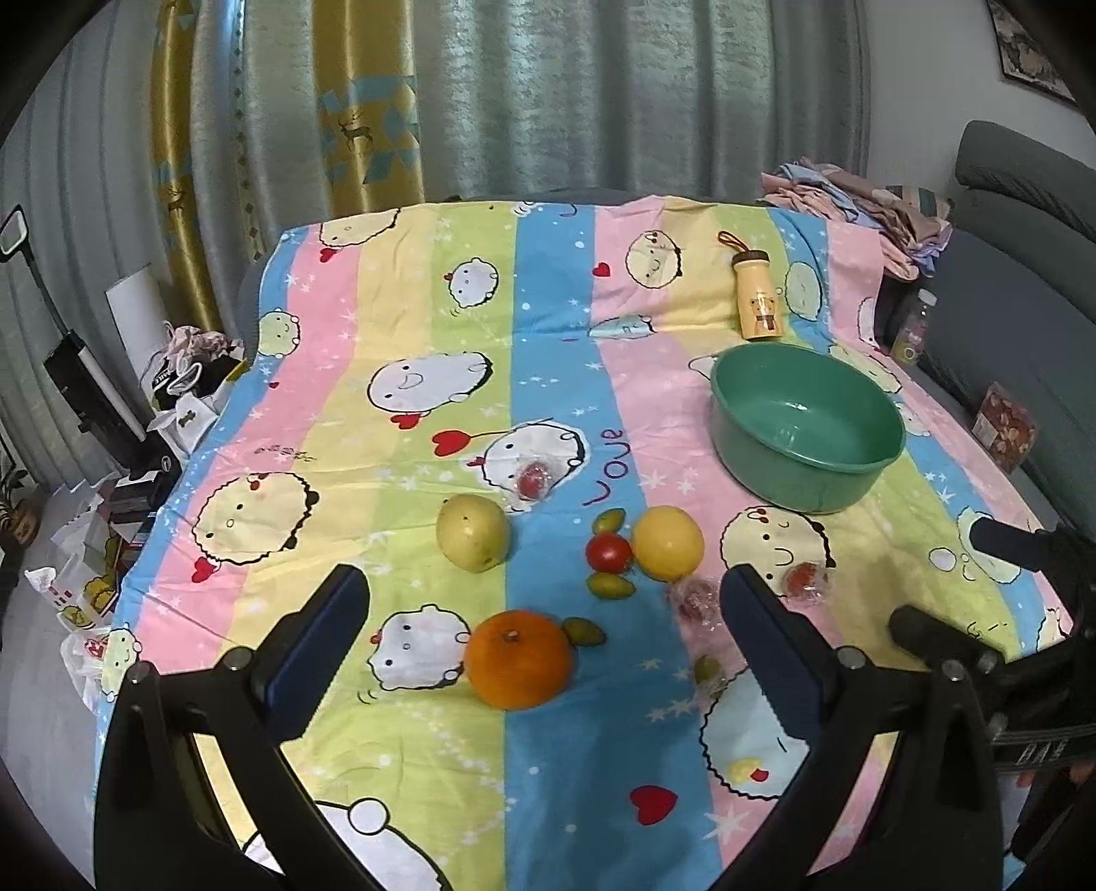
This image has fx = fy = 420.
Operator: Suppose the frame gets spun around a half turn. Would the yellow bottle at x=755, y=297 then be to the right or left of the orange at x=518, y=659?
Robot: Left.
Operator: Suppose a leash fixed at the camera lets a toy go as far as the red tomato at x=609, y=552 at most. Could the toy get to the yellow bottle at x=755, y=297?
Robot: No.
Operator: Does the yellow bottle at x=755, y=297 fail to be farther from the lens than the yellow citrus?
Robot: No.
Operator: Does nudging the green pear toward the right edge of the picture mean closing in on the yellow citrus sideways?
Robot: Yes.
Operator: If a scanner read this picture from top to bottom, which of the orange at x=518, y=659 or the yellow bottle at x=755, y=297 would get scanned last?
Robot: The orange.
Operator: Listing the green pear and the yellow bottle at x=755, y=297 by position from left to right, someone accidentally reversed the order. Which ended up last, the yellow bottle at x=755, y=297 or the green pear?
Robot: The green pear.
